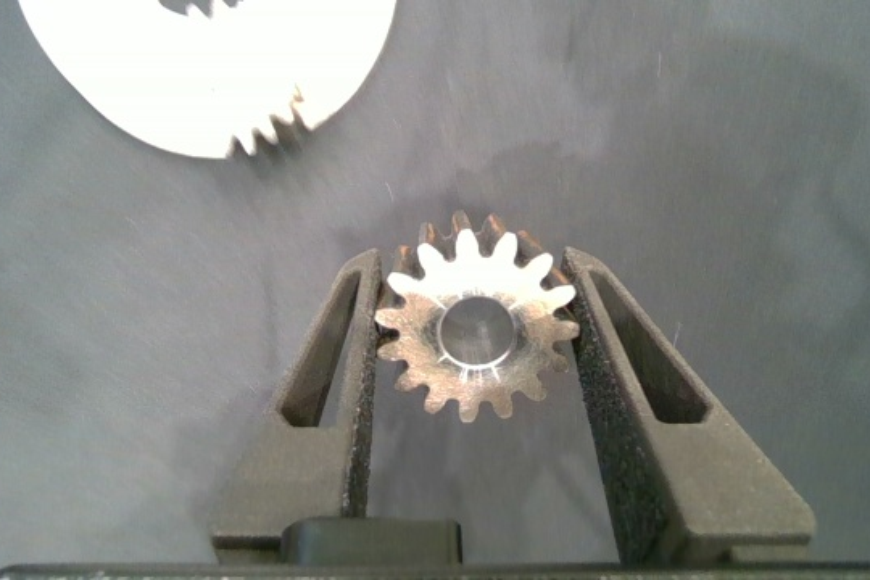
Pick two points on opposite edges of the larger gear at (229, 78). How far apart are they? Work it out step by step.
Real span ≈ 11.1 cm
Opposite edges: (66, 78), (364, 78)
Span in the image = 364 − 66 = 298 px
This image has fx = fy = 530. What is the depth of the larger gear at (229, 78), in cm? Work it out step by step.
Distance from the camera = focal length × real span ÷ span in the image = 530 × 11.1 ÷ 298 = 19.7 cm
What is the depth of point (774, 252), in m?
0.20
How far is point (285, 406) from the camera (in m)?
0.08
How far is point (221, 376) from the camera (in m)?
0.21
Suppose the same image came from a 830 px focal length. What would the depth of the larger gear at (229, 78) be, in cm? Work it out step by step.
Distance from the camera = focal length × real span ÷ span in the image = 830 × 11.1 ÷ 298 = 30.9 cm
